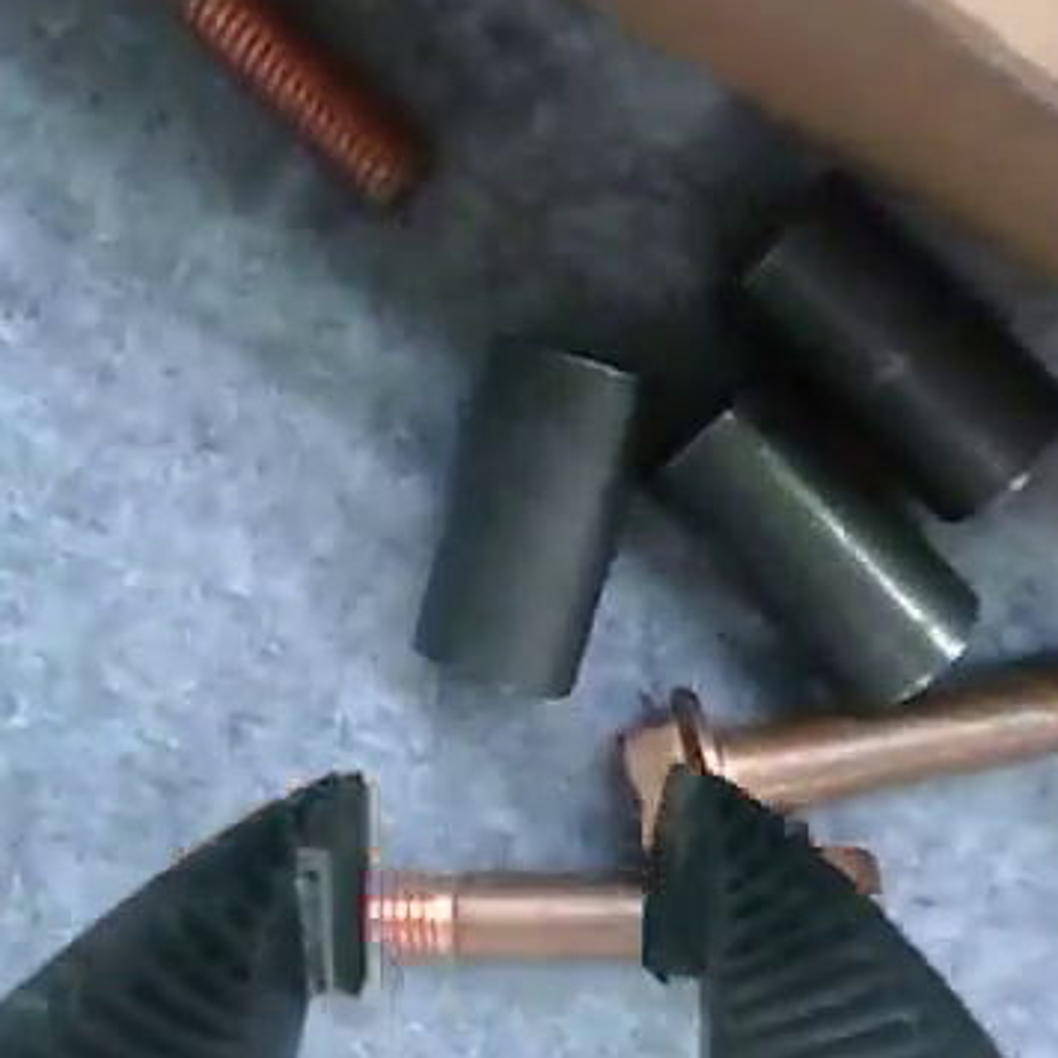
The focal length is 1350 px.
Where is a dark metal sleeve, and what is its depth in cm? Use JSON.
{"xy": [545, 456], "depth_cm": 13.0}
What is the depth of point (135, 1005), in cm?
9.4
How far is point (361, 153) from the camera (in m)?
0.140
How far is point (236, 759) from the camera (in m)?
0.152
